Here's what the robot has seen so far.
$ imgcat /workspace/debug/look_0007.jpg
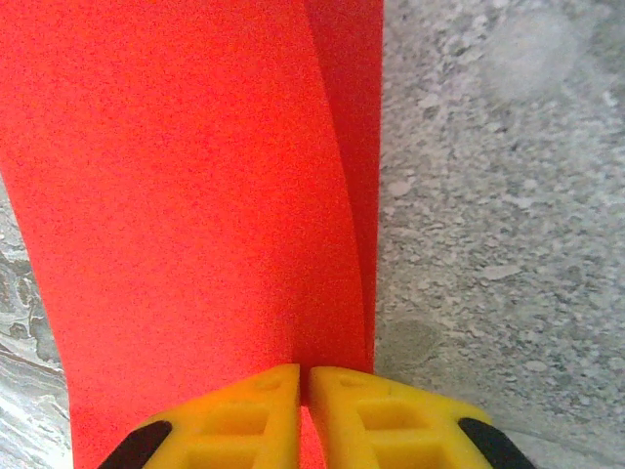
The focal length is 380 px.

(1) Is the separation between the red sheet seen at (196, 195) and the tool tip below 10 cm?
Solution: yep
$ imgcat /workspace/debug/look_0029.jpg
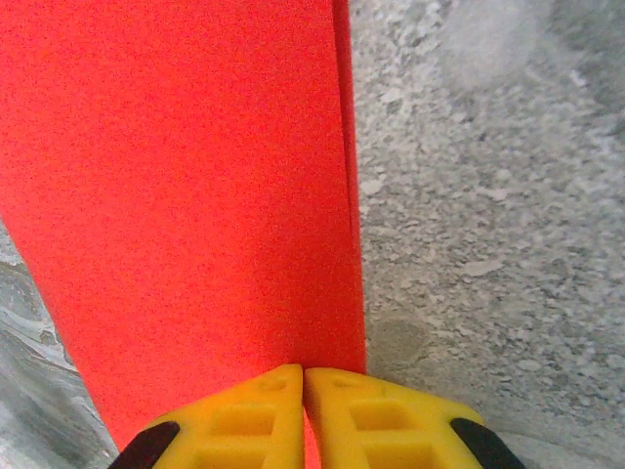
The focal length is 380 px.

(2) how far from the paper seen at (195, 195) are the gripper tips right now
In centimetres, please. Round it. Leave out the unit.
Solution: 5
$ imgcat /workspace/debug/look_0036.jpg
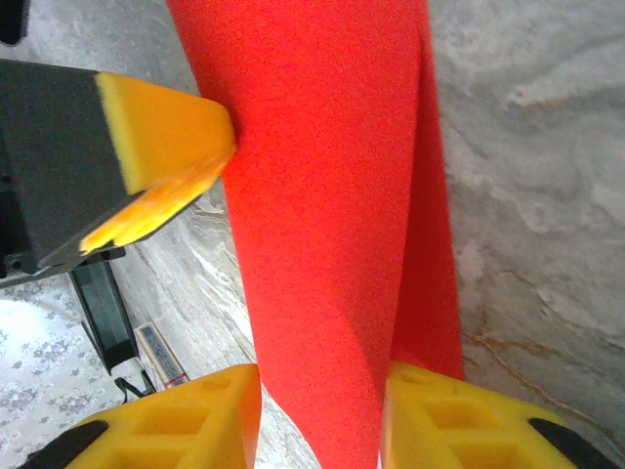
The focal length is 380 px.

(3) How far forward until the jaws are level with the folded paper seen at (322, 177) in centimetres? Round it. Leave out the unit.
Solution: 3
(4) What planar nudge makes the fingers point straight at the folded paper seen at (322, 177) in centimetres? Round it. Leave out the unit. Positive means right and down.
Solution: 0, -4
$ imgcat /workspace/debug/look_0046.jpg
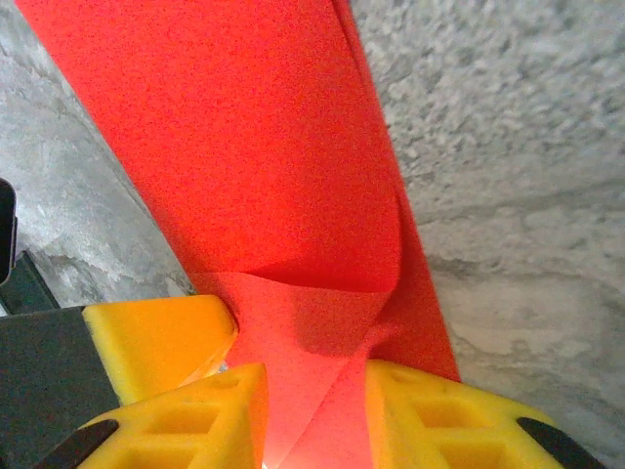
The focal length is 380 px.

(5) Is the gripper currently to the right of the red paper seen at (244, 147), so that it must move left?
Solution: yep
